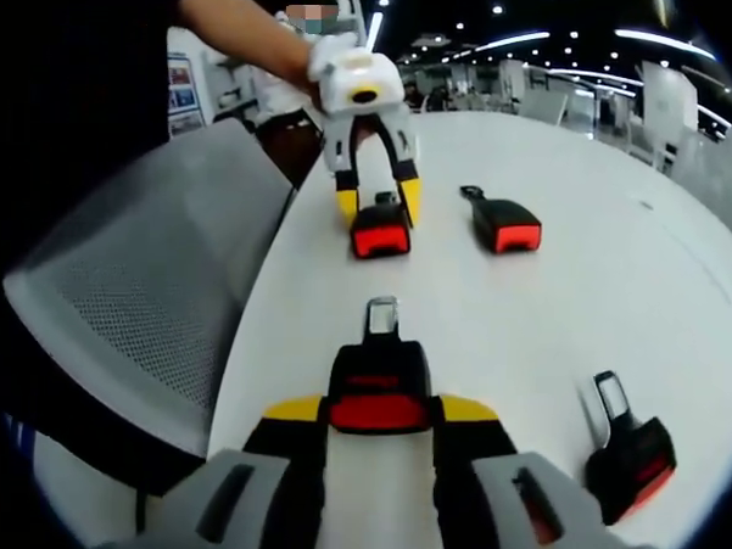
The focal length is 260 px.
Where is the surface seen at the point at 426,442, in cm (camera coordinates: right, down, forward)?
(3.0, 8.2, 10.4)

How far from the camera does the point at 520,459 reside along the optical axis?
0.050 metres

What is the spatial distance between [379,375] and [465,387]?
0.168ft

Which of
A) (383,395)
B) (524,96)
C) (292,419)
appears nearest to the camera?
(292,419)

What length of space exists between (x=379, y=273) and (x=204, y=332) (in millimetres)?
161

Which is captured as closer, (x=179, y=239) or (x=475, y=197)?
(x=179, y=239)

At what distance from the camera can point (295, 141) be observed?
3.248ft

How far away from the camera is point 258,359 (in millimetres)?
164

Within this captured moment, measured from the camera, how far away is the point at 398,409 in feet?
0.335

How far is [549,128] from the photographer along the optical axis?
2.640 feet

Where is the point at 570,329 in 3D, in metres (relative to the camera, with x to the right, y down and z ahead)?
(0.139, 0.036, 0.131)

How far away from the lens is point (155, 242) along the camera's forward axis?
0.166m

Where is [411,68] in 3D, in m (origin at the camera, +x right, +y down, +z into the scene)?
(1.042, -4.977, 4.649)

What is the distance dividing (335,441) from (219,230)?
24.7cm

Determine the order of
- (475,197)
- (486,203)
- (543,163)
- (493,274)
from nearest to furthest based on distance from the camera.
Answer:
(493,274) → (486,203) → (475,197) → (543,163)

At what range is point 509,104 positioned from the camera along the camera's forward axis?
159.58 inches

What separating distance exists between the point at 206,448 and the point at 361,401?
126 mm

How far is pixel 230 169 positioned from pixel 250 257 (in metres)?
0.140

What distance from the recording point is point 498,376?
0.123m

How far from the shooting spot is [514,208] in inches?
8.02

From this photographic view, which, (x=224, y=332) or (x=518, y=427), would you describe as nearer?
(x=518, y=427)

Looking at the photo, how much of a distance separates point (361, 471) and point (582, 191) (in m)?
0.457

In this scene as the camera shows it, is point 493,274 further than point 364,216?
No
